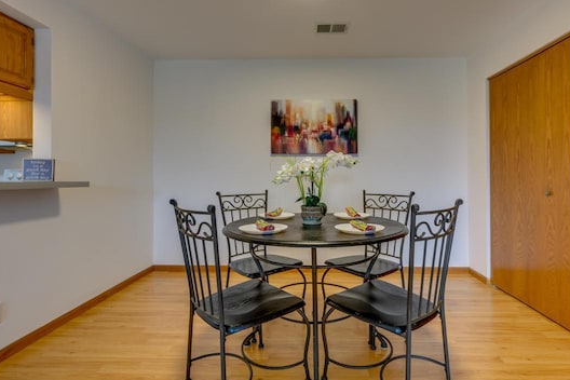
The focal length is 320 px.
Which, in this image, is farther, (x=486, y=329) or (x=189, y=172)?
(x=189, y=172)

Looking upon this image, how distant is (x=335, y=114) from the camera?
3.42 metres

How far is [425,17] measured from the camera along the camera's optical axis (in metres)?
2.50

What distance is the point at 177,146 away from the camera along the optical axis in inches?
140

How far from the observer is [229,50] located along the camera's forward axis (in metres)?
3.18

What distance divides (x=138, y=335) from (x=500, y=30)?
374 cm

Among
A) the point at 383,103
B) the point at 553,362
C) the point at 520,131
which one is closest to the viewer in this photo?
the point at 553,362

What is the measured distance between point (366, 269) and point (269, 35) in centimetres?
215

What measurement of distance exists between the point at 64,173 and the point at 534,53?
360cm

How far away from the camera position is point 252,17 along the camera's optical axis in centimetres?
251

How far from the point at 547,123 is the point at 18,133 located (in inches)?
146

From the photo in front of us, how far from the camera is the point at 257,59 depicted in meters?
3.45

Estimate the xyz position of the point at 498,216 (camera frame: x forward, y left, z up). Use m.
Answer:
(2.93, -1.95, -0.24)

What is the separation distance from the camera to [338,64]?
11.2 feet

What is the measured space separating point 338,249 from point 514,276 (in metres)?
1.58

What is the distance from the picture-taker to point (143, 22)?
2.61 meters

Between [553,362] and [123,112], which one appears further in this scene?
[123,112]

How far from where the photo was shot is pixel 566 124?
2.14m

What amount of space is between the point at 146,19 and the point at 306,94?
166 cm

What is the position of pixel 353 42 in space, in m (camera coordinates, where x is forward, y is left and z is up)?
(2.98, -0.65, 1.40)

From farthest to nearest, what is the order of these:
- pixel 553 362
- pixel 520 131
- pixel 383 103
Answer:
1. pixel 383 103
2. pixel 520 131
3. pixel 553 362

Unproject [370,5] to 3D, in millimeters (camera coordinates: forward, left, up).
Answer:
(2333, -642, 1377)

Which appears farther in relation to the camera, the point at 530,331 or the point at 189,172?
the point at 189,172
